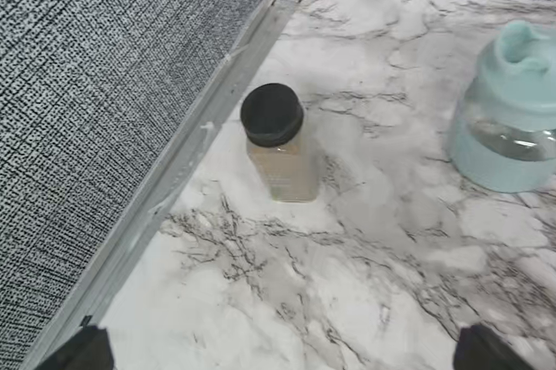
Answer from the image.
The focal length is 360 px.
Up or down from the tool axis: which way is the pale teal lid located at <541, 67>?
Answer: up
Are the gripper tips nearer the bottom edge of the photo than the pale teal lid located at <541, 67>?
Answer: yes
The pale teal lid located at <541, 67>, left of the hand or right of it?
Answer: right
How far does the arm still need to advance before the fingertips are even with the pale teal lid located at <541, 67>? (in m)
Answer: 0.148
